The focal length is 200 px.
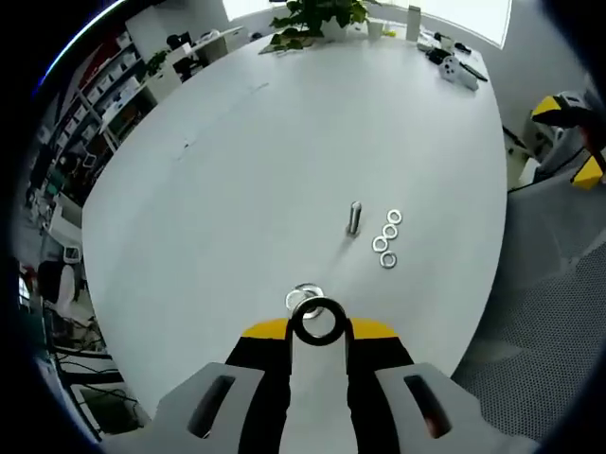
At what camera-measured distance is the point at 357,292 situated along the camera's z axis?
201 millimetres

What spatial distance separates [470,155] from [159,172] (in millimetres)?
609

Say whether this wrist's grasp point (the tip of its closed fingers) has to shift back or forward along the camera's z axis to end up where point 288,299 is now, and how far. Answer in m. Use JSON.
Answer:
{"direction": "forward", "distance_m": 0.083}

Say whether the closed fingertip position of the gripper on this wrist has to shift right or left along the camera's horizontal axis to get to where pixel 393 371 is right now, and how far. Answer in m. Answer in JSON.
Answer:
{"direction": "right", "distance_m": 0.030}

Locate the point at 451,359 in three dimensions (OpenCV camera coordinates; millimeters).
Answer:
(156, 148, 154)

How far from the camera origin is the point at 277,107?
337mm

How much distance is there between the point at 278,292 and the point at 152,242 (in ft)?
0.811

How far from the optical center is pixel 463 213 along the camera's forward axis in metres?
0.216

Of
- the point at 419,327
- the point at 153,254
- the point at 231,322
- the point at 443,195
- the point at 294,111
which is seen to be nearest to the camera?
the point at 419,327

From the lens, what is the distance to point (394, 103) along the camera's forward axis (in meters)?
0.310

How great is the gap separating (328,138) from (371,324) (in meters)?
0.272

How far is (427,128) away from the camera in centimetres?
27.8

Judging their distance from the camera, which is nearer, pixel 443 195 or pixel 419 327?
pixel 419 327

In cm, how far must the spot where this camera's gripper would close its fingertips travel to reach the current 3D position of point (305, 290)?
8.5

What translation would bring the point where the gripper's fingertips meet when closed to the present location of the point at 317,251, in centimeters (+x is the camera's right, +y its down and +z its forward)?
(0.5, -2.8, 9.9)

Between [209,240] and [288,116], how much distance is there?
9.88 inches

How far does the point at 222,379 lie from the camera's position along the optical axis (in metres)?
0.050

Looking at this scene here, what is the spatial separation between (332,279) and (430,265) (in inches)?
4.48

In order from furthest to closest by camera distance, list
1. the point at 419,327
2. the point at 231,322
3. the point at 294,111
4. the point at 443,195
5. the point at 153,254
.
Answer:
the point at 294,111 → the point at 153,254 → the point at 443,195 → the point at 231,322 → the point at 419,327

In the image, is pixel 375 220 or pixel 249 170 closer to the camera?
pixel 375 220

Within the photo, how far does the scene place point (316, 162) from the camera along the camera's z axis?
0.270 metres

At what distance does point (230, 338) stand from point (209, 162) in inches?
11.12

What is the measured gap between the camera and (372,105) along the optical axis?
0.311 meters

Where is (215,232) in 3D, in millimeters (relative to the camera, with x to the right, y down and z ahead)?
(-136, 2, 248)

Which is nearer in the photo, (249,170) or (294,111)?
(249,170)

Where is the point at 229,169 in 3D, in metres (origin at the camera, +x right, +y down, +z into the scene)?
(-0.136, -0.097, 0.287)

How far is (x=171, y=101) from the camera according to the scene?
49.9 centimetres
